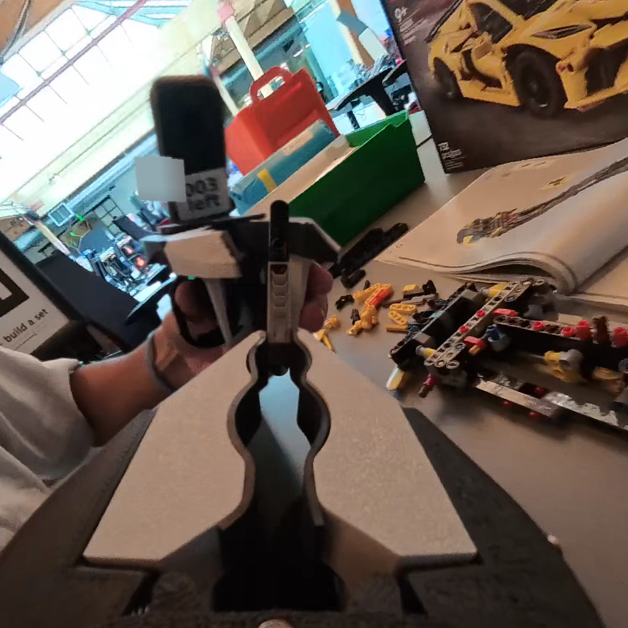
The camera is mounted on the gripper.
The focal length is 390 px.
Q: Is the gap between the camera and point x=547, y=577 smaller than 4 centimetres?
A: No.
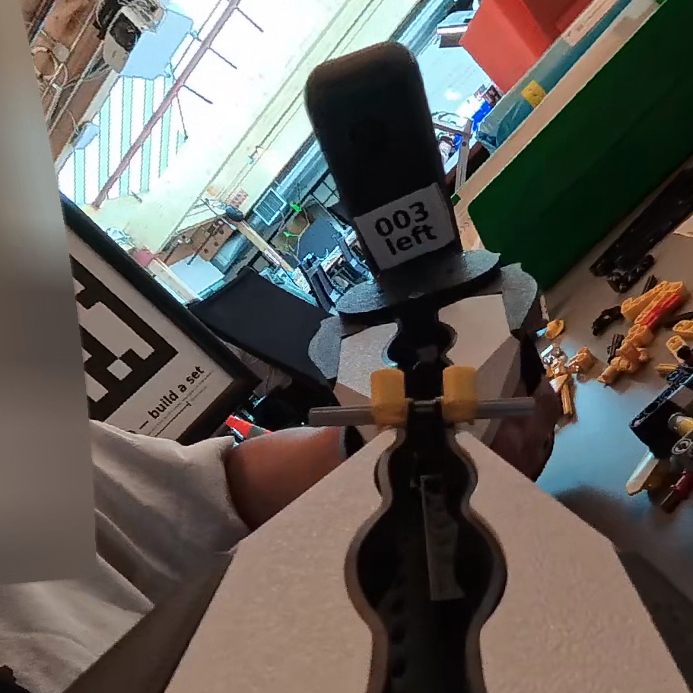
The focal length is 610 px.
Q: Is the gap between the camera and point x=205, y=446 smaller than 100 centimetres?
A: Yes.
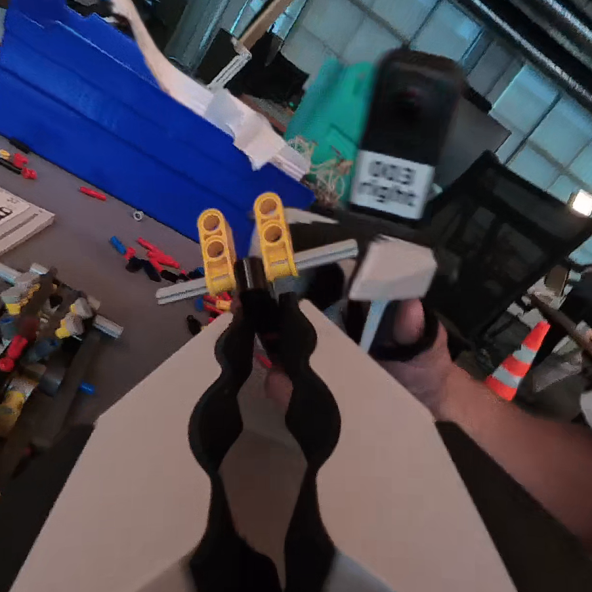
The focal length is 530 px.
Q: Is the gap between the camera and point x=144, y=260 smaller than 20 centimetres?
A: No.
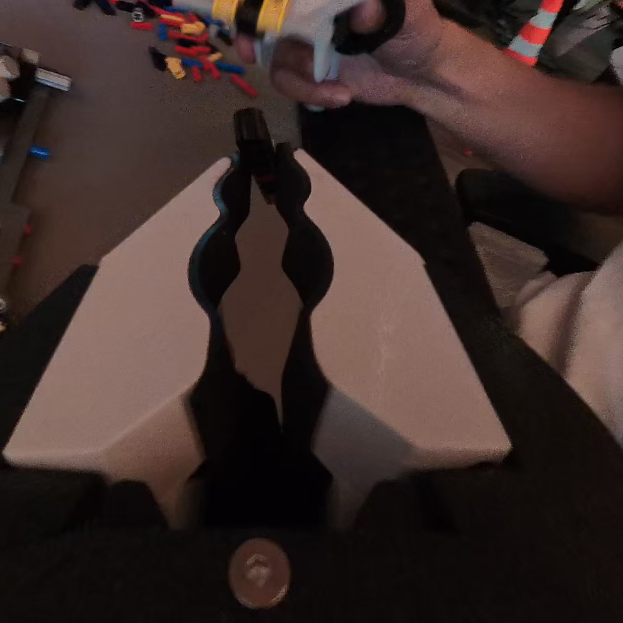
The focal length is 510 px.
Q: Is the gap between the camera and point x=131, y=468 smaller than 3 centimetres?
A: No.
